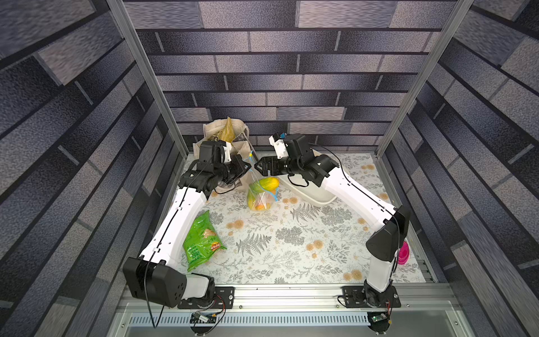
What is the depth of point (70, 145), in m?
0.55
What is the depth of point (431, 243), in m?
0.87
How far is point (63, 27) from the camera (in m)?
0.53
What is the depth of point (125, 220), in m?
0.77
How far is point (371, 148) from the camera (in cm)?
126.5
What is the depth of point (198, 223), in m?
0.89
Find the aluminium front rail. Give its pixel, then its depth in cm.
(428, 311), 76.3 cm
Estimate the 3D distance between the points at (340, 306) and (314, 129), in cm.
83.6
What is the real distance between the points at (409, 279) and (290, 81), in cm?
96.6
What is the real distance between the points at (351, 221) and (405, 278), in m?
0.29
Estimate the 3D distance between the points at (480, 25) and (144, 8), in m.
1.14
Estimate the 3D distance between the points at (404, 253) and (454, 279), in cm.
20.5
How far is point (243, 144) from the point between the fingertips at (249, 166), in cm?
14.0
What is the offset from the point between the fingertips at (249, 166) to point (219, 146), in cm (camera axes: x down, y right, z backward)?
-5.2, -6.8, 18.2
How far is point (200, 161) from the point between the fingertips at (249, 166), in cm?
22.8
